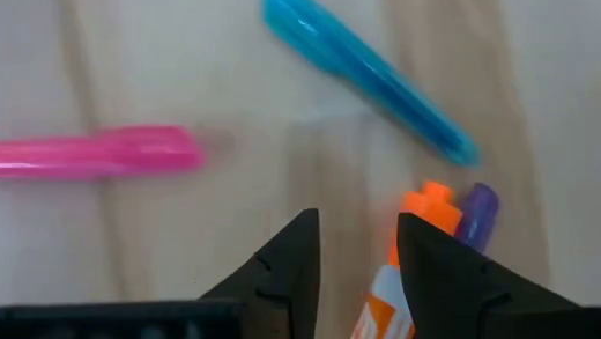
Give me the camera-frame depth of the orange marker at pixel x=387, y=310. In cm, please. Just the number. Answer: 11.8
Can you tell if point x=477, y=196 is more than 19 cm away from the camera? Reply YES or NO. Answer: NO
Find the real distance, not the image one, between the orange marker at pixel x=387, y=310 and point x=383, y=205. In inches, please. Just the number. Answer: 1.3
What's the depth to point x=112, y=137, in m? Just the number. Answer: 0.116
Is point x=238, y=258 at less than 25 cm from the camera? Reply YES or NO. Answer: YES
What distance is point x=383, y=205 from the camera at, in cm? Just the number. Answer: 12.5
